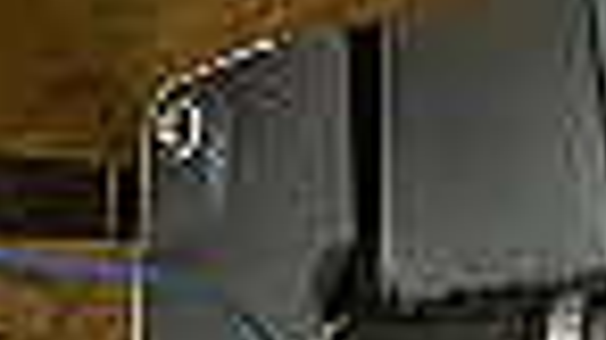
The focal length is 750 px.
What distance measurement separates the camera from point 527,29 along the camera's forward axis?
1.749 ft

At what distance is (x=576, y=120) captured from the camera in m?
0.483

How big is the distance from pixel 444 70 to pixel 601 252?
19.4 centimetres

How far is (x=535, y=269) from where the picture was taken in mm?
472

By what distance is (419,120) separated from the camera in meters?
0.569

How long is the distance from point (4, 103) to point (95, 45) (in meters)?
0.192

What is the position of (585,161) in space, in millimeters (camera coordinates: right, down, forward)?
(183, -5, 469)

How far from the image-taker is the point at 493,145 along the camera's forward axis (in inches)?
20.55

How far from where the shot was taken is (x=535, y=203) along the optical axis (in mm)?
486

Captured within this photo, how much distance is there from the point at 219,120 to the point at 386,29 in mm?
159

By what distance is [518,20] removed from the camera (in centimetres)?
54.0

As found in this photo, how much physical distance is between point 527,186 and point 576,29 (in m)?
0.117

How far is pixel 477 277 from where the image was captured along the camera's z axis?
1.647 ft

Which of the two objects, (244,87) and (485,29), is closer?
(485,29)

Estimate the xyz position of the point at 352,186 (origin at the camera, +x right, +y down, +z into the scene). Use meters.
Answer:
(0.037, 0.012, 0.551)

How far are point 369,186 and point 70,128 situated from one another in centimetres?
57.4

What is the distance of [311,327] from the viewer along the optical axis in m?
0.544

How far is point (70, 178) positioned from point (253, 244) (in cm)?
48.5

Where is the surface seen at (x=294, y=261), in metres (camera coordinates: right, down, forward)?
(-0.005, 0.069, 0.568)
